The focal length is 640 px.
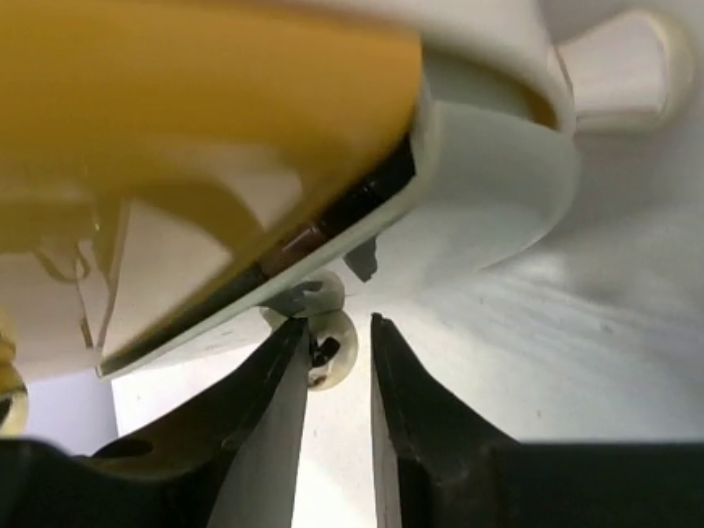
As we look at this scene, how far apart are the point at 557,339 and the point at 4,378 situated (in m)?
0.13

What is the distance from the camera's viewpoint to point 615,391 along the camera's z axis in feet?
0.51

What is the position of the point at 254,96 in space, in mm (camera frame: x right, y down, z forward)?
(-11, -19, 71)

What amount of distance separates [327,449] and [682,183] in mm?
216

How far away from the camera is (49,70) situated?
6.2cm

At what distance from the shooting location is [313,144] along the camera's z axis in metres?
0.08

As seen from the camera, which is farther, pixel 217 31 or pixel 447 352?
pixel 447 352

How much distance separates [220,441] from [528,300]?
0.386 ft

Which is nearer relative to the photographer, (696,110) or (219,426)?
(219,426)

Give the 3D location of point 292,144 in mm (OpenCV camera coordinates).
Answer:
(-7, -15, 80)

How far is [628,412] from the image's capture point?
15.3 cm

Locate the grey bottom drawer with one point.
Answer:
[496,164]

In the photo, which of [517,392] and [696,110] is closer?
[696,110]

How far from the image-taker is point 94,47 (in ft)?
0.20

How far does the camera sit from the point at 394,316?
0.23m

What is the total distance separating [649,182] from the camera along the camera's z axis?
0.456 ft

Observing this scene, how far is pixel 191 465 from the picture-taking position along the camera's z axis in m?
0.07

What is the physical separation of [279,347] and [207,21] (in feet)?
0.24

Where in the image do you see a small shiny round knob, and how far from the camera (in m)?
(329,349), 0.163 m
